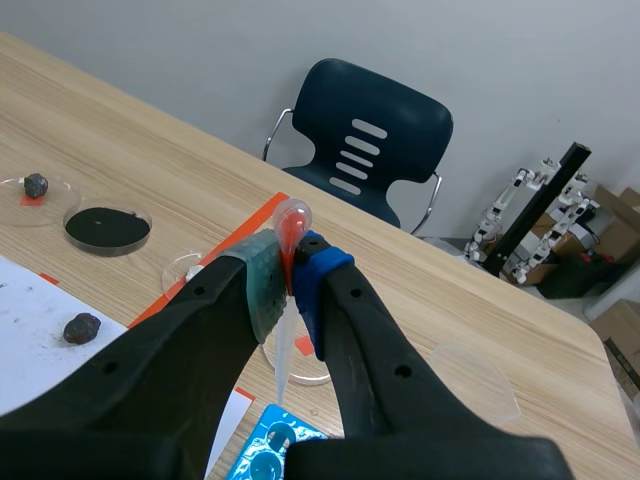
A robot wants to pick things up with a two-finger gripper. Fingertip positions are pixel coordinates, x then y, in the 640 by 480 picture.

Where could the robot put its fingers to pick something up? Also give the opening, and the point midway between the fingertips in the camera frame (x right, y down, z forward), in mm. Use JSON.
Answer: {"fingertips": [[14, 191], [58, 189]], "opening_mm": 41, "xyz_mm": [-329, -54, 439]}

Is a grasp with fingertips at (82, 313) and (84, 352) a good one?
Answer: Yes

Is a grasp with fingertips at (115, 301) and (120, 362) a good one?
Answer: No

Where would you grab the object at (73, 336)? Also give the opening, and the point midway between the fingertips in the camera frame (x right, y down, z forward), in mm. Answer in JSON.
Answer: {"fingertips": [[34, 342], [126, 322]], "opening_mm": 69, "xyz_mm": [-209, 81, 334]}

